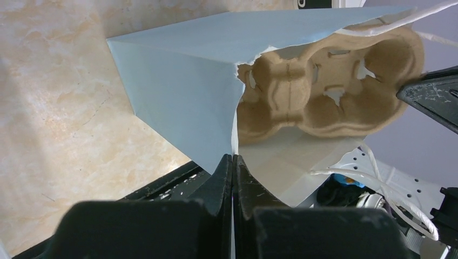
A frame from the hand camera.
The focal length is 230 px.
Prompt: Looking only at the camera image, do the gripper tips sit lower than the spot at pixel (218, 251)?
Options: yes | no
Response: no

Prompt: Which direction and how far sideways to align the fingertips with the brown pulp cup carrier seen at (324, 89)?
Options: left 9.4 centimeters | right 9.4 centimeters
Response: right 9.4 centimeters

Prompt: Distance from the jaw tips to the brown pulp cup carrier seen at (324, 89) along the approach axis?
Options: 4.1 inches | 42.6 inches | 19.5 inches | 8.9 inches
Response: 4.1 inches

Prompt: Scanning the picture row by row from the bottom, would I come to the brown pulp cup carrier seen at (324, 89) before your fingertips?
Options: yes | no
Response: no

